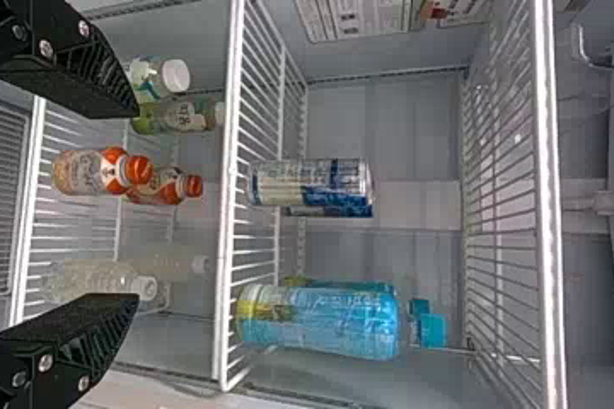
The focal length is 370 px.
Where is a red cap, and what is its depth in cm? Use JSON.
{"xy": [193, 183], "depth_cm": 61.2}
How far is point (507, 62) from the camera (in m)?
0.401
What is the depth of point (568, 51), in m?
0.318
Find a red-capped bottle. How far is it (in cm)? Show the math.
Location: (96, 172)
Edges: (53, 174), (150, 167)
Span in pixels = sqrt((150 - 53)^2 + (174 - 167)^2) = 97 px
True span ≈ 12.9 cm
Depth = focal length * true span / span in pixels = 370 * 12.9 / 97 = 49.2 cm
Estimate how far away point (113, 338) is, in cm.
14.2
